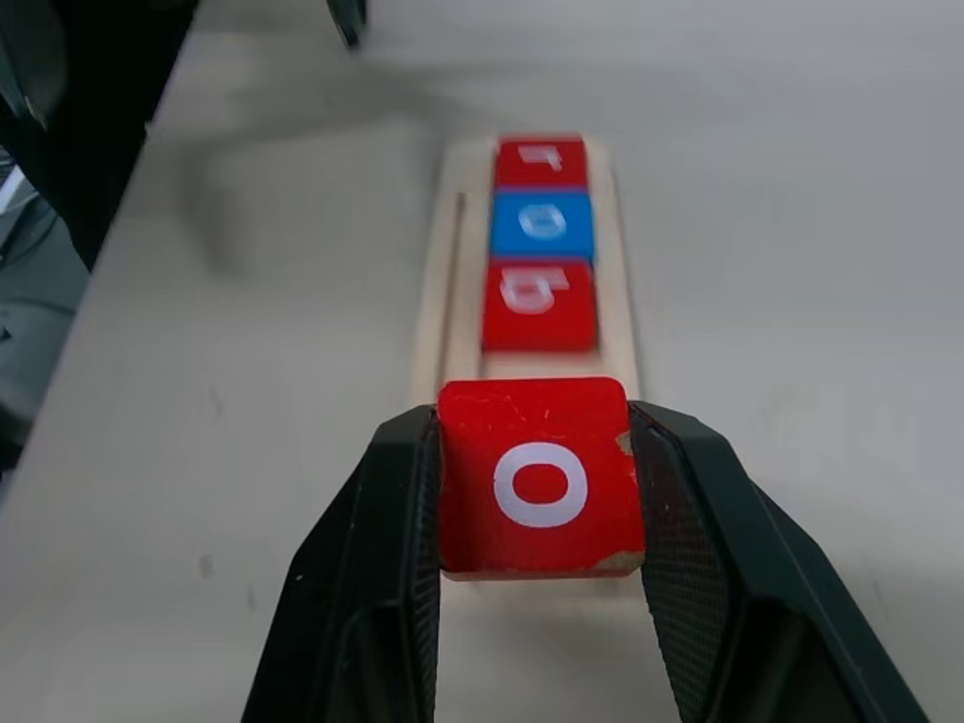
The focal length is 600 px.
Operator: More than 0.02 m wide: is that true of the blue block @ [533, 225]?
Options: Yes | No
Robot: Yes
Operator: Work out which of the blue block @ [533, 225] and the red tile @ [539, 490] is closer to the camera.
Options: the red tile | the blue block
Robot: the red tile
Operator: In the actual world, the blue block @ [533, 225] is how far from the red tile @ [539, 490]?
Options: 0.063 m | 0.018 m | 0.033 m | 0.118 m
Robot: 0.118 m
